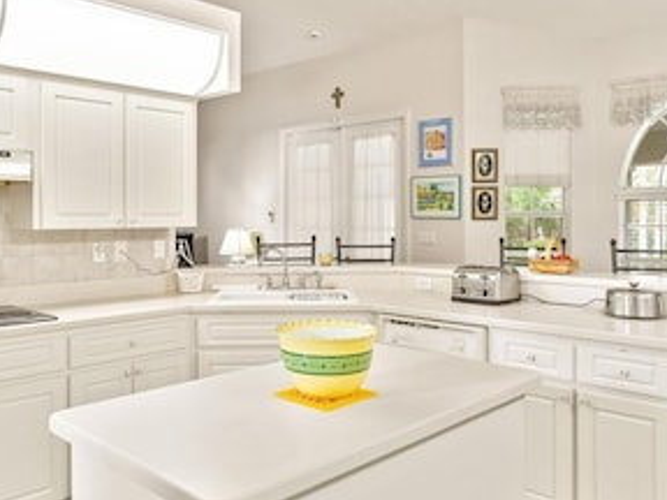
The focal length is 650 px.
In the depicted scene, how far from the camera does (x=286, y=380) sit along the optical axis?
184 cm

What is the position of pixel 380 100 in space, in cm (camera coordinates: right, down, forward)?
(42, -135, 581)

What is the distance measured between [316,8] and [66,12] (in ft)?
10.1

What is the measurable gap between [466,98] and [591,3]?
1123 mm

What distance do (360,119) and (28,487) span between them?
13.6 feet

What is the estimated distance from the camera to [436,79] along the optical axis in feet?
17.6

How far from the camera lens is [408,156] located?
5.58 metres

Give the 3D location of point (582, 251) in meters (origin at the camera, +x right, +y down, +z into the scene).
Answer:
(2.19, 0.00, 5.86)

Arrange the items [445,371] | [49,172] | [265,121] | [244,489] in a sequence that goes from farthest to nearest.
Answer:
1. [265,121]
2. [49,172]
3. [445,371]
4. [244,489]

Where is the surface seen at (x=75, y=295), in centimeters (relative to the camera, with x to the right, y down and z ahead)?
(-142, 24, 355)

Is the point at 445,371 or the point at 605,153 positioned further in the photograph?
the point at 605,153

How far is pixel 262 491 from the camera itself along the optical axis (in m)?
1.15

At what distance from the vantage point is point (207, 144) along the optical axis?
25.5ft

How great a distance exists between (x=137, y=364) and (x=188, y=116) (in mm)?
1484

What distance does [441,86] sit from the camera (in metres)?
5.35

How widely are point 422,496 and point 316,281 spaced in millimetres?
2471

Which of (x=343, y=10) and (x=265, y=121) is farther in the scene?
(x=265, y=121)

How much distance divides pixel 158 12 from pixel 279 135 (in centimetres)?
442

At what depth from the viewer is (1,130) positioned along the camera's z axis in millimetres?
3011

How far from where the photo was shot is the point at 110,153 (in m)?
3.46

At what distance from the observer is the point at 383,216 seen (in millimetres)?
5910

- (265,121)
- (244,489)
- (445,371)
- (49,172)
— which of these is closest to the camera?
(244,489)

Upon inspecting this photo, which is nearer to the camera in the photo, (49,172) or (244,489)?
(244,489)
